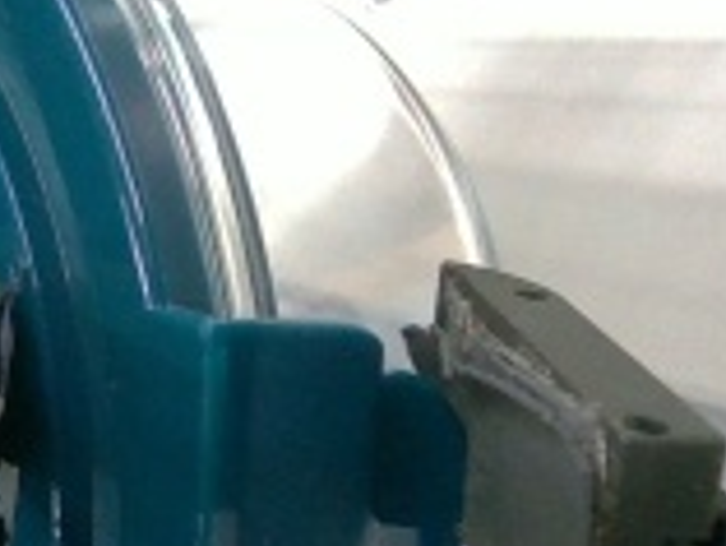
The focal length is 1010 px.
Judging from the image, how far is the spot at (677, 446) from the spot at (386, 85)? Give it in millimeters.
106
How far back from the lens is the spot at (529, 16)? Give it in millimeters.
446
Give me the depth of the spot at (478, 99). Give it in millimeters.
435
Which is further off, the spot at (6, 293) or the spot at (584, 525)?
spot at (6, 293)
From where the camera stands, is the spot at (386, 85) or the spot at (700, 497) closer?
spot at (700, 497)
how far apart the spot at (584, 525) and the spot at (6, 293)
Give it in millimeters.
58
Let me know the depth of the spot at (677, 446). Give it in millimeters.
75
